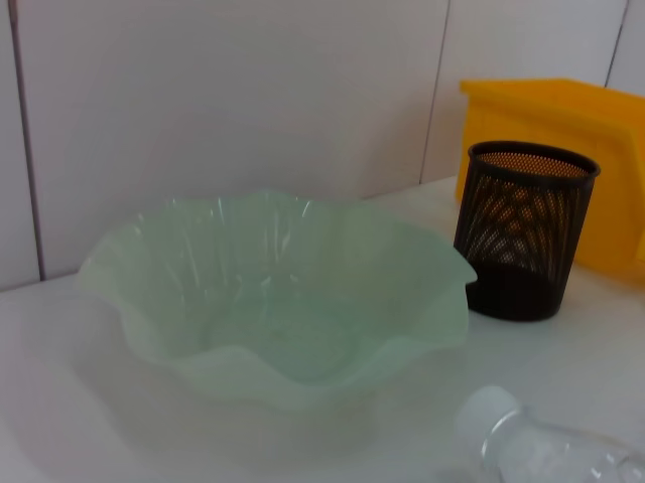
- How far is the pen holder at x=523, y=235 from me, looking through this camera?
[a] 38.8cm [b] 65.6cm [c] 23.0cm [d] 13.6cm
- a
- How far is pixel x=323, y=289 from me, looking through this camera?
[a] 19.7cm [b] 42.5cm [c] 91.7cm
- b
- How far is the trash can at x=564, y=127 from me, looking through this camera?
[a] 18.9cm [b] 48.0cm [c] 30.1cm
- b
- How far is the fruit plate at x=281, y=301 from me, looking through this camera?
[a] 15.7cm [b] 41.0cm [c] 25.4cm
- b
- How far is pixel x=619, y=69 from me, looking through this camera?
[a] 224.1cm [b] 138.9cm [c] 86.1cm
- c
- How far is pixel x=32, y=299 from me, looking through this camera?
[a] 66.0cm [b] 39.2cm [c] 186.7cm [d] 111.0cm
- b
